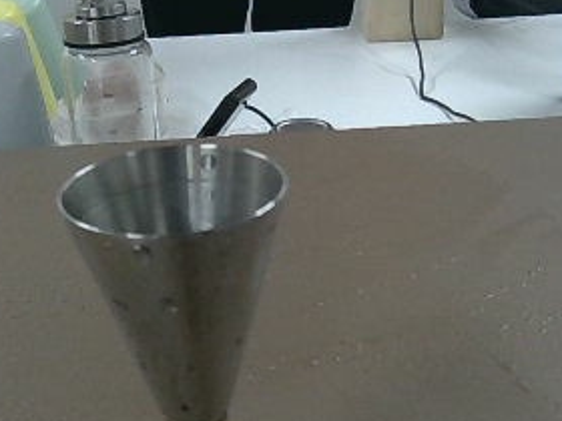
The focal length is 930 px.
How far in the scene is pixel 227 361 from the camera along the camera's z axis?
20.0 centimetres

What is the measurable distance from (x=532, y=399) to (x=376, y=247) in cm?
12.1

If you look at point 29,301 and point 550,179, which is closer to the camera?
point 29,301

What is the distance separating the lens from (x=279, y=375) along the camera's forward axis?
0.329 metres

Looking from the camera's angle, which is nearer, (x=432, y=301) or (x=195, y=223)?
(x=195, y=223)

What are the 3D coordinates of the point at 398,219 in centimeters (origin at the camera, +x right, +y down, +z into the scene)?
(5.5, 0.4, 44.1)

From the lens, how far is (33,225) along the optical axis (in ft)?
1.478

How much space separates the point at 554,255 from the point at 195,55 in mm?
784

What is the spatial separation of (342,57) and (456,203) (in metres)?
0.660

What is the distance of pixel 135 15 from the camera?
1.942 feet

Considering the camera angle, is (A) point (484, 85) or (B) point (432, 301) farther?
(A) point (484, 85)

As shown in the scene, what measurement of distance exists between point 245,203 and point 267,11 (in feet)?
4.210

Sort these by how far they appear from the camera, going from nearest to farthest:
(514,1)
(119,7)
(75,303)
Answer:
(75,303) < (119,7) < (514,1)

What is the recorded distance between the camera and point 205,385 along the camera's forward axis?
20.0cm

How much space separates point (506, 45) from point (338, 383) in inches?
33.91

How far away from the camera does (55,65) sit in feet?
2.295

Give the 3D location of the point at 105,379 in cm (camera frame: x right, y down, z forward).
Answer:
(-6.2, 6.0, 32.9)

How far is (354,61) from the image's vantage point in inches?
42.18

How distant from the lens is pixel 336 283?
1.270ft

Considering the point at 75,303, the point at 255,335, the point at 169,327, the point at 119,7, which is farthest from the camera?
the point at 119,7

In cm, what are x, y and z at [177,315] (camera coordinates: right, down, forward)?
(-2.0, 2.1, 18.4)

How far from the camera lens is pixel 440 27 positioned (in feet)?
3.740

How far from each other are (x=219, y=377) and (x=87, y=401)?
5.19 inches
